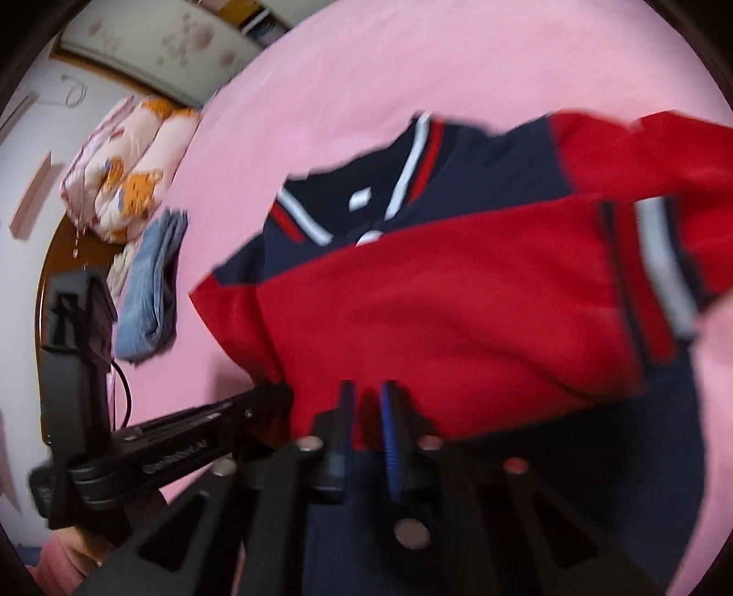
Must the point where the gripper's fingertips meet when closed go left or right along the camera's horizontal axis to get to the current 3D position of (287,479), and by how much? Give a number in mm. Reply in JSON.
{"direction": "left", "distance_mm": 22}

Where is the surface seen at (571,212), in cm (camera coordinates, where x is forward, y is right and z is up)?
(9.8, 9.5, 4.8)

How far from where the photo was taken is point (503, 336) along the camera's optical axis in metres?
0.11

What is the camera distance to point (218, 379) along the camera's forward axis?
0.24 metres

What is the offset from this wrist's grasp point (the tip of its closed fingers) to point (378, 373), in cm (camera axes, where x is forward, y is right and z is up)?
(1.0, 0.5, 0.7)

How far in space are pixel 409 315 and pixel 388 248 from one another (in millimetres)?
39

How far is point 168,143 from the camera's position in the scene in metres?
0.81

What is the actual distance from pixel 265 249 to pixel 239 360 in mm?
86

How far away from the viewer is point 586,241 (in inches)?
3.71

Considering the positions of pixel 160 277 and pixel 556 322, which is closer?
pixel 556 322

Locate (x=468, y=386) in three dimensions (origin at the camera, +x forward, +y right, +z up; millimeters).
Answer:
(112, 44, -30)

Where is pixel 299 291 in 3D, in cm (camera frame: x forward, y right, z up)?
(17.5, -4.3, 1.5)

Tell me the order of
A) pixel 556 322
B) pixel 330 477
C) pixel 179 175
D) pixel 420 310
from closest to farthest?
pixel 330 477, pixel 556 322, pixel 420 310, pixel 179 175

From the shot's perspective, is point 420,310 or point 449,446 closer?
point 449,446

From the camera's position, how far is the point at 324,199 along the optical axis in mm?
189

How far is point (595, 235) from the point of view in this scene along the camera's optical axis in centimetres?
9.2

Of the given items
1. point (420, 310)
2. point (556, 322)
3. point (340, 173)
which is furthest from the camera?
point (340, 173)

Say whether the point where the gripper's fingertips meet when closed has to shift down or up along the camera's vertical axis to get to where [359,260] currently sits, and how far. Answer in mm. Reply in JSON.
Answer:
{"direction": "up", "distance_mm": 67}

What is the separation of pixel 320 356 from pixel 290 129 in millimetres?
286

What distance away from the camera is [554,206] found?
10.3cm

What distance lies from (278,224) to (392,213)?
0.302 ft

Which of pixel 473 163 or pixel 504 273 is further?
pixel 473 163

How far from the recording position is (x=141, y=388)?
413mm

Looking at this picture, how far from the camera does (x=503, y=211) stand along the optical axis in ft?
0.38

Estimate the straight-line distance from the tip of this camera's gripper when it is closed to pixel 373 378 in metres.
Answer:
0.01

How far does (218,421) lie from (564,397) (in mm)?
151

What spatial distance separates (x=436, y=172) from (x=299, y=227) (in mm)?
101
